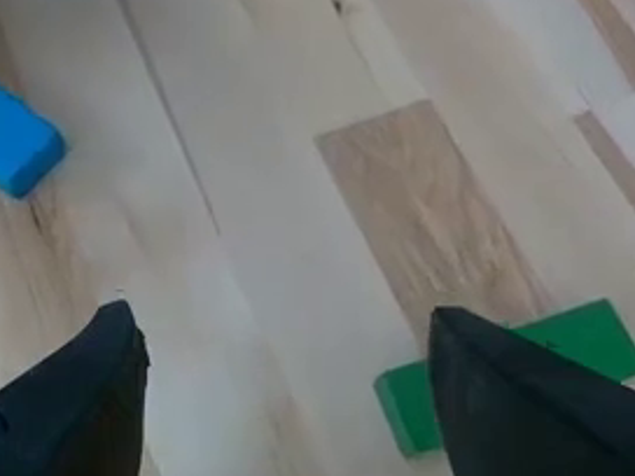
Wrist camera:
Input: Checking: how far is the spot at pixel 127,465 from my camera right now?
Output: Around 8.9 centimeters
Input: So how far is the spot at pixel 80,138 from the spot at pixel 356,369?
Output: Around 12.0 centimeters
Input: Say whether the spot at pixel 50,281 is located less than 50 centimeters from the camera that shot this.
Output: Yes
